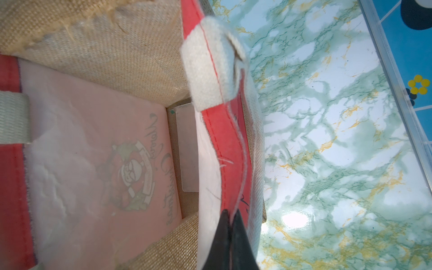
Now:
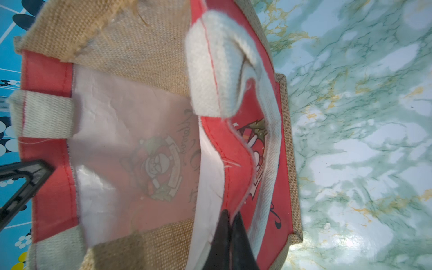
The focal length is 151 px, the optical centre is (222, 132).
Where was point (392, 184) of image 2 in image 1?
[303, 143]
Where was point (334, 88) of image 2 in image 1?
[264, 73]
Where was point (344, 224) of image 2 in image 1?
[274, 179]
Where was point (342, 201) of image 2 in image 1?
[272, 161]
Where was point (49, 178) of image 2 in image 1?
out of view
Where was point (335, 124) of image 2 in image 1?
[266, 101]
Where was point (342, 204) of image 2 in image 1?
[272, 164]
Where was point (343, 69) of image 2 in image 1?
[270, 58]
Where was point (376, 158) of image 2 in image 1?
[293, 125]
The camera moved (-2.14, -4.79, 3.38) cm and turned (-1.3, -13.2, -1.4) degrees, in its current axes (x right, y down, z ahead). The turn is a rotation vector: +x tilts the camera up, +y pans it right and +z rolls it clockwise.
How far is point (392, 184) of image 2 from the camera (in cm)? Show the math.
Same point in image 1: (303, 143)
Lens distortion: small
With the camera's turn undone = (303, 143) rotated by (1.3, 13.2, 1.4) degrees = (355, 144)
Shift in y = 144 − 184 = -40 px
Pixels from centre = 144 − 132 = 12 px
Depth = (focal length × move down − pixels from centre × move ahead) ÷ shift = (151 × (-4.79) − 12 × 3.38) ÷ (-40) = (-723.29 − 40.56) ÷ (-40) = -763.85 ÷ (-40) = 19.1 cm
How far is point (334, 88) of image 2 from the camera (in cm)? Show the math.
Same point in image 1: (264, 73)
Lens distortion: small
With the camera's turn undone = (264, 73) rotated by (1.3, 13.2, 1.4) degrees = (307, 64)
Shift in x = 307 − 334 = -27 px
Pixels from centre = 307 − 222 = 85 px
Depth = (focal length × move right − pixels from centre × move ahead) ÷ shift = (151 × (-2.14) − 85 × 3.38) ÷ (-27) = (-323.14 − 287.3) ÷ (-27) = -610.44 ÷ (-27) = 22.6 cm
